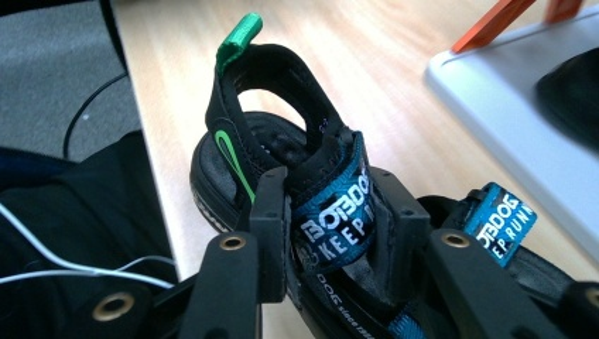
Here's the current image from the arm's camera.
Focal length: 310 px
- Give me the range from the camera to the point at (457, 140). Reply in plain English.
- The distance between the lens and the point at (457, 140) is 21.6 centimetres.
- Please report the distance between the lens and the point at (502, 89). Reply in plain English.
- The distance from the camera to the point at (502, 89) is 23.4 centimetres.
- What's the range from the camera to the point at (397, 95)? Reply in plain English.
- The point at (397, 95) has a depth from the camera of 23.7 centimetres.
